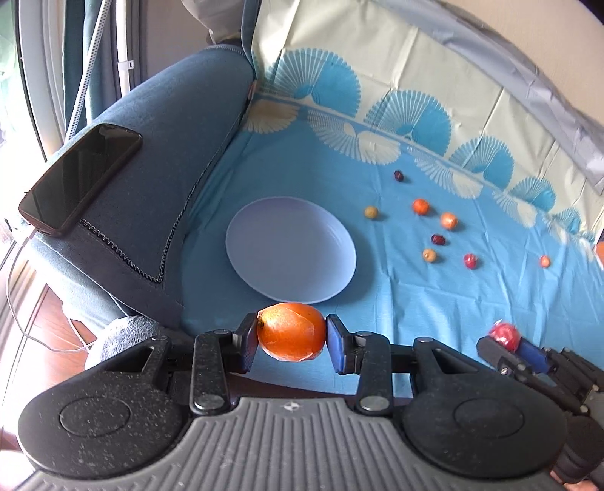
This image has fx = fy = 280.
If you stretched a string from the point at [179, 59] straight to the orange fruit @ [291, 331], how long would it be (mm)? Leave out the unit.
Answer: 1049
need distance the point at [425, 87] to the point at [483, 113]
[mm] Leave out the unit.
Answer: 208
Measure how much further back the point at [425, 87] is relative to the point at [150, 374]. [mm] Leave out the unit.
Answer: 539
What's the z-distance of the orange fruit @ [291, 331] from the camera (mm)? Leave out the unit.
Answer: 126
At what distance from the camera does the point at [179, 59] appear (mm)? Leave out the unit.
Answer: 770
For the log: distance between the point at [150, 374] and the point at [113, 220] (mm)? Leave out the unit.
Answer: 232
